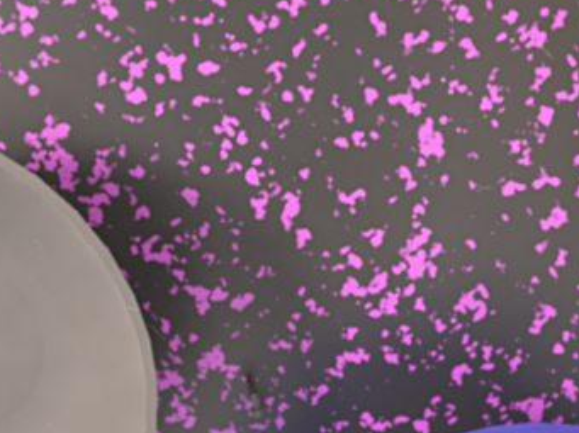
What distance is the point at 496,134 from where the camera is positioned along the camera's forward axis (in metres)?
0.202

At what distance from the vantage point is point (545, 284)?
0.688ft

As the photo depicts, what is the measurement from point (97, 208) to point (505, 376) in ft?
0.518

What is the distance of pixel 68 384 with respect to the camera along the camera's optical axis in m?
0.204

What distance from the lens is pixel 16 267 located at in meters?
0.198

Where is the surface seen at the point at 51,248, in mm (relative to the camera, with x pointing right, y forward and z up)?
(-77, 189, -11)

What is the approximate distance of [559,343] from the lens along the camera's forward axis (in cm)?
21.3

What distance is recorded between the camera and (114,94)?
19.6 centimetres

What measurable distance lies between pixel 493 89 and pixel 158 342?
14.5cm

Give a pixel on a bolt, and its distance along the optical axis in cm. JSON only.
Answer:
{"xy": [253, 394], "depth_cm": 20.7}

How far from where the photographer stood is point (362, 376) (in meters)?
0.212

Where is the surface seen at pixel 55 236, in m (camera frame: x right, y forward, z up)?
(-0.073, 0.184, -0.007)

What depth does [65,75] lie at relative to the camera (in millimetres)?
195
